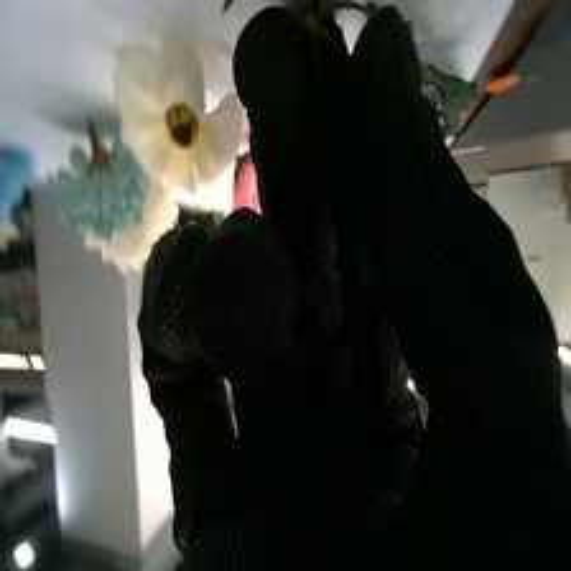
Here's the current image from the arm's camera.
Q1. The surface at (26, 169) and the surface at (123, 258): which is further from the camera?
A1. surface at (123, 258)

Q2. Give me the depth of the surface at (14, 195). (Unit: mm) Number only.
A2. 173

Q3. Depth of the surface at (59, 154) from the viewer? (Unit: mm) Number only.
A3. 176

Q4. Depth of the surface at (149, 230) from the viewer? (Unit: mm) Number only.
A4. 205

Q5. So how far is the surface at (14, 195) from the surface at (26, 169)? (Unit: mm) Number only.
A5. 11

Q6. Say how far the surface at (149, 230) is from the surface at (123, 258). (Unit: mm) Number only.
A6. 26

